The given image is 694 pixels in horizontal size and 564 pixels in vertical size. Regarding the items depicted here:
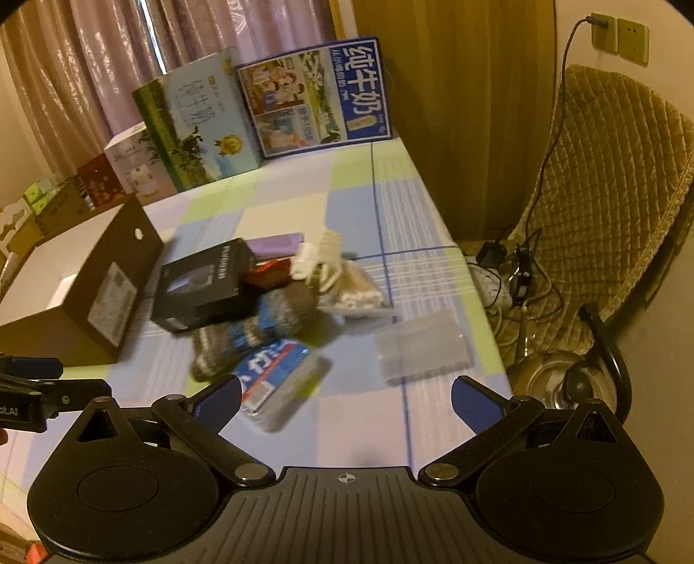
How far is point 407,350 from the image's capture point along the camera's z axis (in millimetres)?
291

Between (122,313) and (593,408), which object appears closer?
(593,408)

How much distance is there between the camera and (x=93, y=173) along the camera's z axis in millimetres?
552

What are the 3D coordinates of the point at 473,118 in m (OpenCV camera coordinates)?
(0.310, -0.444, 0.666)

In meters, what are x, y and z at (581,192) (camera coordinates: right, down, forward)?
(0.513, -0.234, 0.548)

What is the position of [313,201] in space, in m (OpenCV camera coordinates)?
(-0.054, -0.154, 0.496)

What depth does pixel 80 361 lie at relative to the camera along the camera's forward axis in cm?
34.0

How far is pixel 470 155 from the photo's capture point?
2.445 ft

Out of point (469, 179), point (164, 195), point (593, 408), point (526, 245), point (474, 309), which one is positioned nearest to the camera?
point (593, 408)

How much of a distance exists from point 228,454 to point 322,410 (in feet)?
0.71

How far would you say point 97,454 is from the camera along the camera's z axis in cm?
4.9

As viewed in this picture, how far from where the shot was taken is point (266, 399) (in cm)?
25.2

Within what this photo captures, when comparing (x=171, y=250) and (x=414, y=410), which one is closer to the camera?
(x=414, y=410)

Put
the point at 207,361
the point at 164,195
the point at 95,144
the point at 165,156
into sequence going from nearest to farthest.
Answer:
the point at 207,361, the point at 165,156, the point at 164,195, the point at 95,144

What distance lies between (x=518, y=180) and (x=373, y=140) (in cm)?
47.8

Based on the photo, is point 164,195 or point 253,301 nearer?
point 253,301

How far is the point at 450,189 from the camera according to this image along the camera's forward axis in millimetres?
821

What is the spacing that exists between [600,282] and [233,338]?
26.80 inches

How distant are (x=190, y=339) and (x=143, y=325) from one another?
100 mm

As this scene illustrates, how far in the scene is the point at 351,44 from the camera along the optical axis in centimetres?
45.8

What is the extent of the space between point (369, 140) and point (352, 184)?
177 mm

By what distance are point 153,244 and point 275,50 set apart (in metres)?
1.20

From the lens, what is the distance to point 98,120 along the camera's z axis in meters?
1.10
